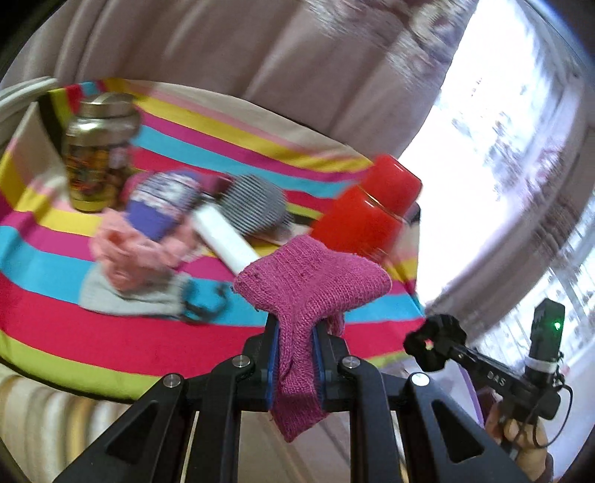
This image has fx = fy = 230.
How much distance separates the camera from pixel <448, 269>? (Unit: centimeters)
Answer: 111.7cm
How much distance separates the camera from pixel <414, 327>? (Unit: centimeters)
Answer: 41.9cm
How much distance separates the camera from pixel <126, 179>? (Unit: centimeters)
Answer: 27.7cm
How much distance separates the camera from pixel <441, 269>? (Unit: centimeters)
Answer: 118.5cm
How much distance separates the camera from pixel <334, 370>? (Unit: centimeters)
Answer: 7.2cm
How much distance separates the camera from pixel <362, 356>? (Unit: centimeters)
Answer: 30.7cm
